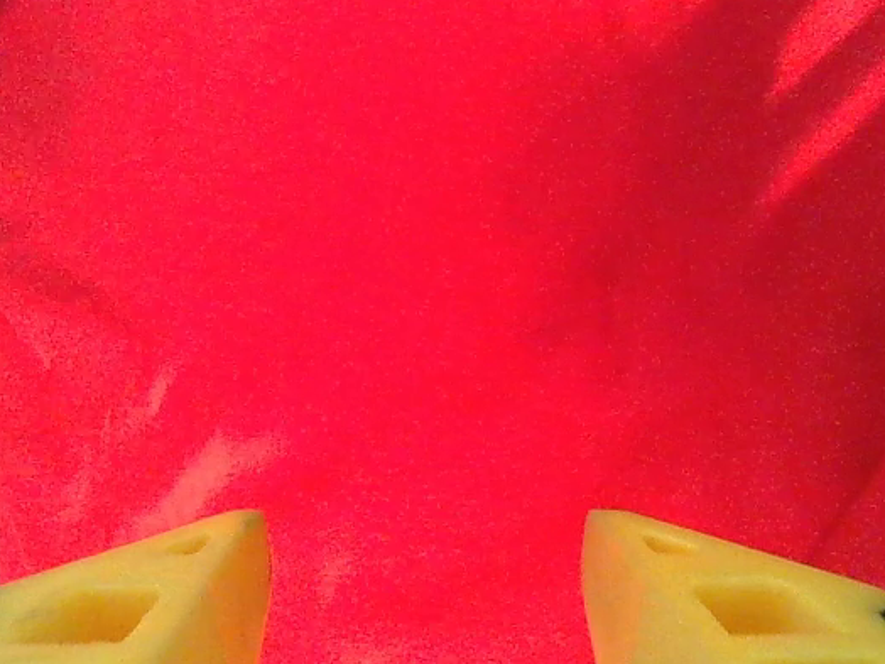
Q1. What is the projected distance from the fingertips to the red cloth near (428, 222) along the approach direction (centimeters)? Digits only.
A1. 10.7

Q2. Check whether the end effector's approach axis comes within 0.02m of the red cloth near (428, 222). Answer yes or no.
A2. yes

